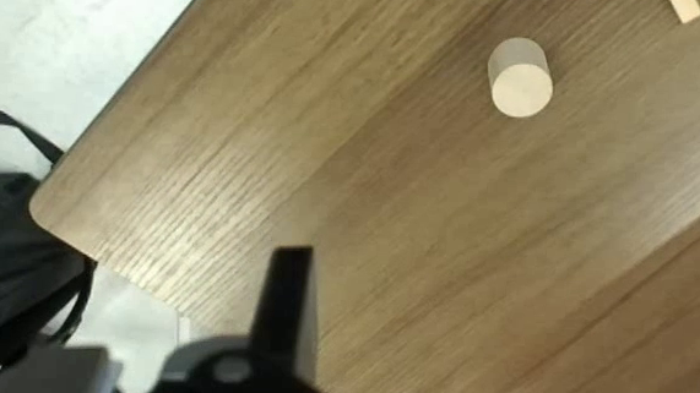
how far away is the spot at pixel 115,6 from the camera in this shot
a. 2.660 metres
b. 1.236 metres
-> b
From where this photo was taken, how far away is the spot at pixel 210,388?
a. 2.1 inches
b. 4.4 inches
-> b
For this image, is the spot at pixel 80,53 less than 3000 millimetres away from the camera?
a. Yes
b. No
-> a
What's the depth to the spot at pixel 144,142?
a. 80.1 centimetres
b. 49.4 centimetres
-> b
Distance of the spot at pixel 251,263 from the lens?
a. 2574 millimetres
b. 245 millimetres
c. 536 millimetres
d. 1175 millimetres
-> c
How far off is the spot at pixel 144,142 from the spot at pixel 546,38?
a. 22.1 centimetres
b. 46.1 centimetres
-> a
